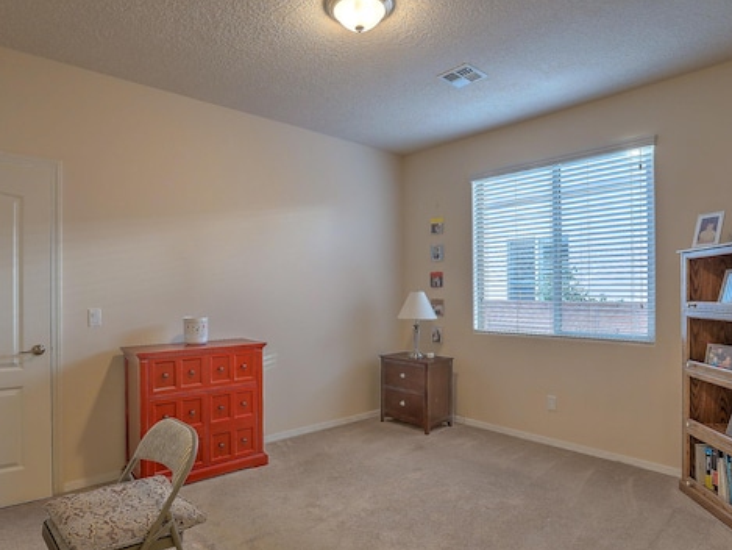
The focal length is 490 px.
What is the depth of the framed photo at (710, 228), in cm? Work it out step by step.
Opposite edges: (707, 213), (707, 245)
Physical size ≈ 20.7 cm
Size in the image = 245 − 213 = 32 px
Depth = focal length × physical size ÷ size in the image = 490 × 20.7 ÷ 32 = 317.0 cm
